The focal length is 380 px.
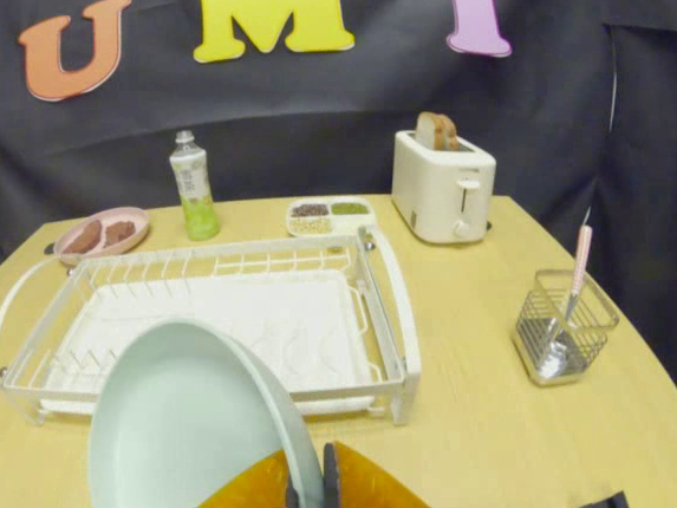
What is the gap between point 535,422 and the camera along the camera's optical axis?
1.047ft

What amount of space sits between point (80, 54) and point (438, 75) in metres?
0.849

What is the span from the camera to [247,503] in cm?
8.8

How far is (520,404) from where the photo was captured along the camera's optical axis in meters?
0.344

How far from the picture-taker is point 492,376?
1.274 ft

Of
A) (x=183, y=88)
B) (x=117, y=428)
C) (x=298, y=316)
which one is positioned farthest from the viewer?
(x=183, y=88)

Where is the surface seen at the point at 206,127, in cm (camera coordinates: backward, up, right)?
(-79.4, 34.3, -29.5)

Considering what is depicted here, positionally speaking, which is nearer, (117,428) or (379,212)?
(117,428)

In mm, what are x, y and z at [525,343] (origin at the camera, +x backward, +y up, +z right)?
(-394, -112, 219)

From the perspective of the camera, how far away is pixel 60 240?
660mm

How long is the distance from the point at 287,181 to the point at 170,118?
33.3 cm

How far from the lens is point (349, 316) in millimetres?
469

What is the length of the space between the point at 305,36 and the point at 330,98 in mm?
185

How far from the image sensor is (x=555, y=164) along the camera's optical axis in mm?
893

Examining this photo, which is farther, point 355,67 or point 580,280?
point 355,67

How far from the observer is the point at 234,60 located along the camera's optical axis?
721 mm

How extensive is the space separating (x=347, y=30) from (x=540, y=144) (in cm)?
57.7

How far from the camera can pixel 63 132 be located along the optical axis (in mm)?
720

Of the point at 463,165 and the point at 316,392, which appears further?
the point at 463,165

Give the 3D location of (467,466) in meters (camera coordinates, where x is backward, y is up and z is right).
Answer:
(-0.274, -0.211, 0.119)

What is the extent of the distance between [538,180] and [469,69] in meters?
0.385

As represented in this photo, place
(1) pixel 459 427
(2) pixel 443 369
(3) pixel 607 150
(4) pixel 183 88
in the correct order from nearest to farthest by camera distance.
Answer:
(1) pixel 459 427 < (2) pixel 443 369 < (4) pixel 183 88 < (3) pixel 607 150

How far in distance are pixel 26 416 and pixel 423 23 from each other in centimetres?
106.6
